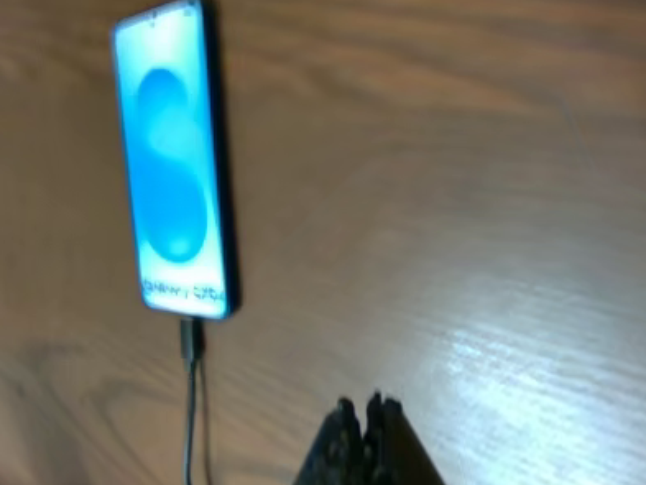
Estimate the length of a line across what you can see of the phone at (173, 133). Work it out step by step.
Real size ≈ 15.9 cm
Opposite edges: (161, 5), (192, 314)
Apparent size = √((192 - 161)² + (314 - 5)²) = 311 px
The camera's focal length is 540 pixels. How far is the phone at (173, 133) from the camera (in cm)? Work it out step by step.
Depth = focal length × real size / apparent size = 540 × 15.9 / 311 = 27.6 cm
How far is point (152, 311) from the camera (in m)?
0.325
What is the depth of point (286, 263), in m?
0.258
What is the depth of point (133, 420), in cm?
35.6
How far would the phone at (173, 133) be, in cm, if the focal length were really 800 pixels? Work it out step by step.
Depth = focal length × real size / apparent size = 800 × 15.9 / 311 = 40.9 cm
